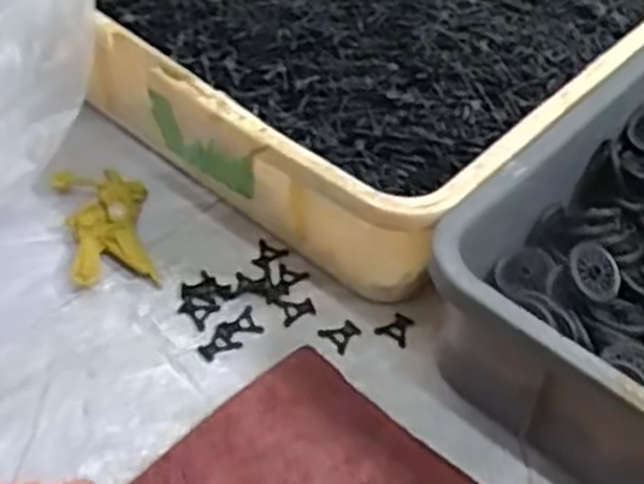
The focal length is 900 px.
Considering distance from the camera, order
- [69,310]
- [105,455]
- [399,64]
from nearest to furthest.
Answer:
[105,455] → [69,310] → [399,64]

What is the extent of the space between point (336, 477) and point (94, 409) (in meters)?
0.13

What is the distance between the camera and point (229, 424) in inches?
19.37

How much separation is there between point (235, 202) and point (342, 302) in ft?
0.34

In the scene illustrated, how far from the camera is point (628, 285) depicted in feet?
1.78

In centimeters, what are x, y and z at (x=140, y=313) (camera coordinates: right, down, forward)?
(-10.4, 4.0, 55.5)

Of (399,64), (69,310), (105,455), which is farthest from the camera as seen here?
(399,64)

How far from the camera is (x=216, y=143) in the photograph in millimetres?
585

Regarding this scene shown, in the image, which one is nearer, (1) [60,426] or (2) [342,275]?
(1) [60,426]

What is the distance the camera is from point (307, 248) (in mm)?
570

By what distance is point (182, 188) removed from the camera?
0.62 meters

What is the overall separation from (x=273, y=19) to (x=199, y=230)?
0.17m

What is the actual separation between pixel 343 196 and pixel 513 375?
0.432 ft

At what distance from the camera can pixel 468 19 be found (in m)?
0.69

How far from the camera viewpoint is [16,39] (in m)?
0.53

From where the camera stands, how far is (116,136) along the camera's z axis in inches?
25.90

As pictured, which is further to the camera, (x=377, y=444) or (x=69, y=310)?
(x=69, y=310)

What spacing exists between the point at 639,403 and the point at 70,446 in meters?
0.28

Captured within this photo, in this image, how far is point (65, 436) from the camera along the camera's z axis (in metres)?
0.49

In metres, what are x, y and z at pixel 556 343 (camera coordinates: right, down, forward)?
(0.114, 0.049, 0.437)

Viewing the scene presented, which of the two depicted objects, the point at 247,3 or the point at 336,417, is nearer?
the point at 336,417

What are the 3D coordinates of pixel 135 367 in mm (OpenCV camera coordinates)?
(-100, 67, 523)

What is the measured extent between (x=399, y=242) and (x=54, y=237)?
0.724ft
